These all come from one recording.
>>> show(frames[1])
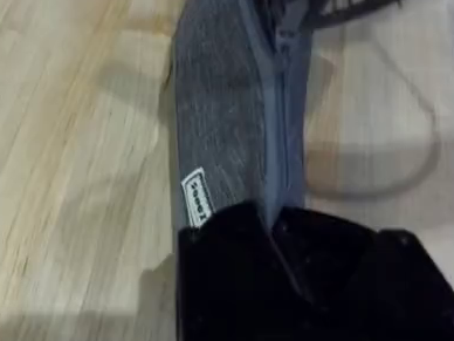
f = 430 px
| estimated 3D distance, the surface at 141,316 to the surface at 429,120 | 26.9 cm. |
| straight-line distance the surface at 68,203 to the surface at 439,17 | 36.3 cm. |
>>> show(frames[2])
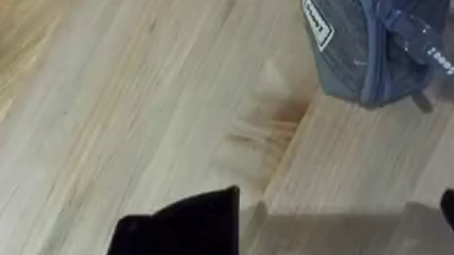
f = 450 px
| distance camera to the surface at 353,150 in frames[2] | 31.3 cm. |
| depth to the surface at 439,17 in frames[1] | 41.5 cm. |
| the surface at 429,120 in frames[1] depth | 36.2 cm. |
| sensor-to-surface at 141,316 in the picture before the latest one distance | 25.1 cm. |
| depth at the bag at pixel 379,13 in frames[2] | 24.9 cm. |
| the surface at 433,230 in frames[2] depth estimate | 28.7 cm. |
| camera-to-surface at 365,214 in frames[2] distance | 30.0 cm. |
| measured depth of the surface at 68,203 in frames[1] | 26.9 cm. |
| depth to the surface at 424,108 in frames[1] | 36.7 cm. |
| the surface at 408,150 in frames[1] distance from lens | 34.6 cm. |
